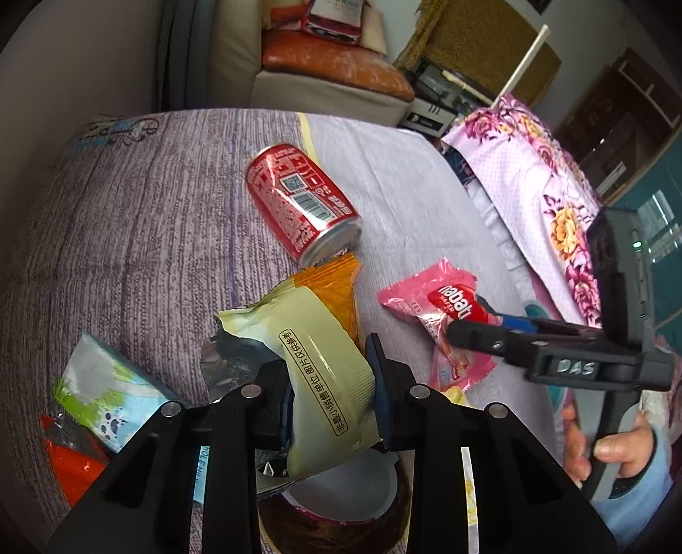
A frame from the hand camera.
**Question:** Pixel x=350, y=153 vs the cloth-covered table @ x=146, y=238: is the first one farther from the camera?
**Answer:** yes

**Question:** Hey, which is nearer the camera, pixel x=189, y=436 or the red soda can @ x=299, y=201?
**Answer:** pixel x=189, y=436

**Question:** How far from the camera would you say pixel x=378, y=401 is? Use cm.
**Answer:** 8.6 cm

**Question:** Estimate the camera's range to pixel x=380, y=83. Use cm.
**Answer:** 81.9 cm

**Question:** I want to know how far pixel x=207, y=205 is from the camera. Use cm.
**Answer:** 19.8 cm

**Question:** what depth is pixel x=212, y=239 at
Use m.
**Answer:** 0.187 m

